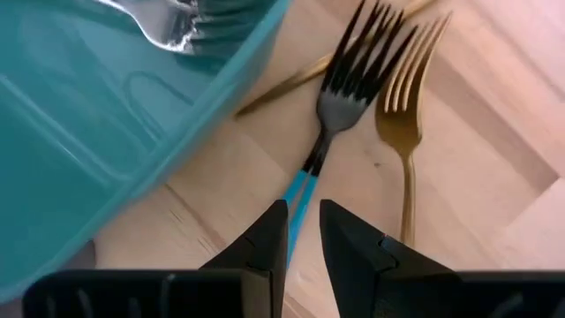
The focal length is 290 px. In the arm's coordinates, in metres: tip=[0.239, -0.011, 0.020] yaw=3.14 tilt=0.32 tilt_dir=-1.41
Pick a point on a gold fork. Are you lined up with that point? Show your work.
Gold fork: pixel (402, 132)
Going straight down, the gripper lands at: (306, 195)
Offset right in the picture ≈ 0.046 m
Offset up in the picture ≈ 0.031 m
Picture right, in the arm's axes = (cos(yaw), sin(yaw)) = (cos(3.14), sin(3.14)) = (-1.000, 0.002)
Picture up, in the arm's axes = (-sin(yaw), cos(yaw)) = (-0.002, -1.000)
Move = offset right × picture right + offset up × picture up = 0.046 × (-1.000, 0.002) + 0.031 × (-0.002, -1.000) = (-0.046, -0.031) m
Target = tip + move = (0.239, -0.011) + (-0.046, -0.031) = (0.193, -0.042) m
Distance to move = √((-0.046)² + (-0.031)²) = 0.055 m
Lined up (within 0.02 m)? 0.055 ≥ 0.02, so no
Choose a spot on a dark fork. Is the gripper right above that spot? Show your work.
Dark fork: pixel (340, 105)
Going straight down, the gripper lands at: (306, 195)
Offset right in the picture ≈ 0.016 m
Offset up in the picture ≈ 0.044 m
Picture right, in the arm's axes = (cos(yaw), sin(yaw)) = (cos(3.14), sin(3.14)) = (-1.000, 0.002)
Picture up, in the arm's axes = (-sin(yaw), cos(yaw)) = (-0.002, -1.000)
Move = offset right × picture right + offset up × picture up = 0.016 × (-1.000, 0.002) + 0.044 × (-0.002, -1.000) = (-0.016, -0.044) m
Target = tip + move = (0.239, -0.011) + (-0.016, -0.044) = (0.223, -0.055) m
Distance to move = √((-0.016)² + (-0.044)²) = 0.047 m
Lined up (within 0.02 m)? 0.047 ≥ 0.02, so no
